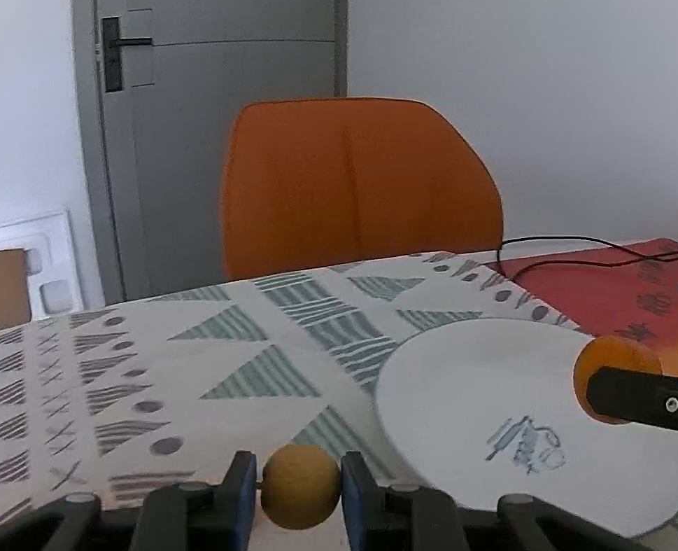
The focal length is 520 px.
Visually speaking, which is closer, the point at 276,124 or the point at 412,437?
the point at 412,437

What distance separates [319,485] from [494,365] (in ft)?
0.828

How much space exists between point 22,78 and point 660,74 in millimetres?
1563

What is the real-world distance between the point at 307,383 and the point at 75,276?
1.402 m

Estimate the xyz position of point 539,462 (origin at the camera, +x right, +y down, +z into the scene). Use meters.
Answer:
(0.121, 0.107, 0.279)

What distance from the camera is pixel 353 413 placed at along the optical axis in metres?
0.322

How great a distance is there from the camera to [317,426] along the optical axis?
308 mm

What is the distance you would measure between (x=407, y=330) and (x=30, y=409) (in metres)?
0.296

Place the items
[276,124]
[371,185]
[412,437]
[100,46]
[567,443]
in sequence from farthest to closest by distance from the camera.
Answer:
[100,46] > [371,185] > [276,124] > [567,443] > [412,437]

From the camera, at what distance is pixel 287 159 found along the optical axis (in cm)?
73.3

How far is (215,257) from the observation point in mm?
1712

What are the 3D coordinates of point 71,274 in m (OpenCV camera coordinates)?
(-0.835, -0.023, 1.487)

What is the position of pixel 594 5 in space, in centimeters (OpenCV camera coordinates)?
(49.0, -52.9, 81.4)

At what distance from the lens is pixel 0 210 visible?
1339mm

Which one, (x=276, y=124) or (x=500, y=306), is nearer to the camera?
(x=500, y=306)

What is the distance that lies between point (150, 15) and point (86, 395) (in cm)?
140.3

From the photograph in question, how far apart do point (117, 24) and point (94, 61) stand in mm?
133

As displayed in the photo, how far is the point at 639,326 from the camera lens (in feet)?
1.518

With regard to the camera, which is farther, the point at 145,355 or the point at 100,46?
the point at 100,46

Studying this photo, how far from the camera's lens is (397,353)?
32.3cm

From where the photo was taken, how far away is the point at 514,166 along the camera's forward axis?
3.673ft

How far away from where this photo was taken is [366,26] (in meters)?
1.542

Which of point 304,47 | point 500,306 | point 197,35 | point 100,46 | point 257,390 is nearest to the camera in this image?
point 257,390
